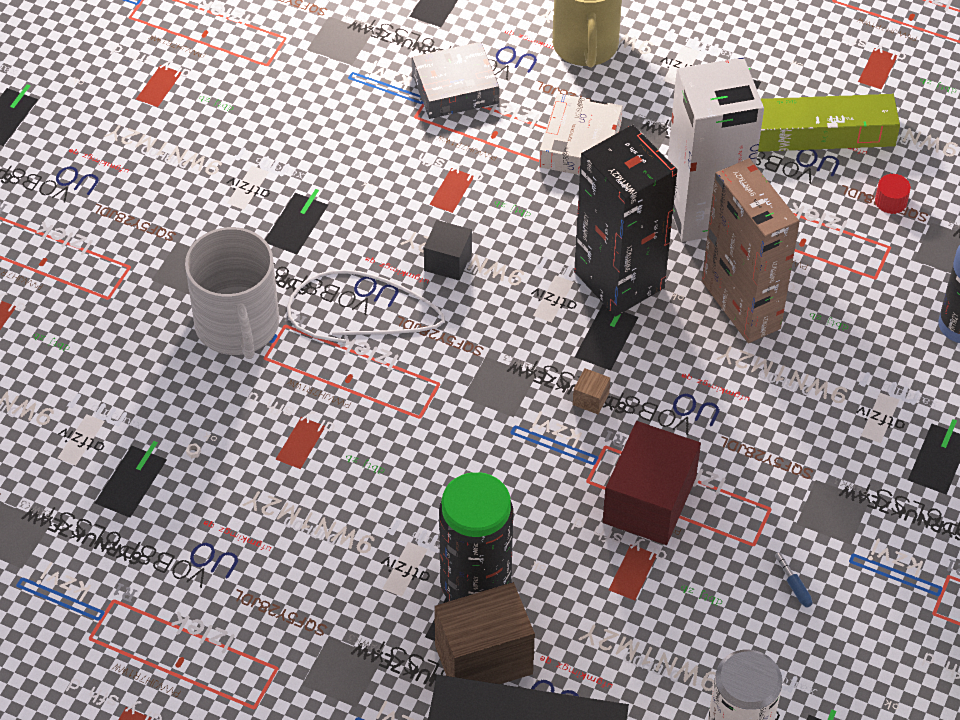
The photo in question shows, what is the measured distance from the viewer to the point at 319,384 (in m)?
2.531

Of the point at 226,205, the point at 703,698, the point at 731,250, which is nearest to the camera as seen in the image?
the point at 703,698

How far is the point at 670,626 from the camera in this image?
2.367 metres

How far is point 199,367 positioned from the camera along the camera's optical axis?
2.543 m

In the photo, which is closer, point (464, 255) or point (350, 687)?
point (350, 687)

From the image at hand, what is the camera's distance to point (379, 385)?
2531 millimetres

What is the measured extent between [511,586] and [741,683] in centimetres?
41.0

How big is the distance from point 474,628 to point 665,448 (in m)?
0.281

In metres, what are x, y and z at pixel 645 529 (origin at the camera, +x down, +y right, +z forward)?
(0.166, 0.162, 2.411)

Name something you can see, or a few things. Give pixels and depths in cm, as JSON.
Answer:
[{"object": "box", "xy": [749, 250], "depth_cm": 246.4}]

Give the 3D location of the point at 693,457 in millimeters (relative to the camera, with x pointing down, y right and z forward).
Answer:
(95, 209, 2402)

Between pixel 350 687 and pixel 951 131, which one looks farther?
pixel 951 131

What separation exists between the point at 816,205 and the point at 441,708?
779mm

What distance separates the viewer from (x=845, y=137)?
106.41 inches

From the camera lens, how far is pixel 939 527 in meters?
2.434

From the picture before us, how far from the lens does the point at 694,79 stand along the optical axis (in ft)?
8.234

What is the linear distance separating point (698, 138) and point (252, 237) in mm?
467

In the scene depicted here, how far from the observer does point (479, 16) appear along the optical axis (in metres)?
2.833
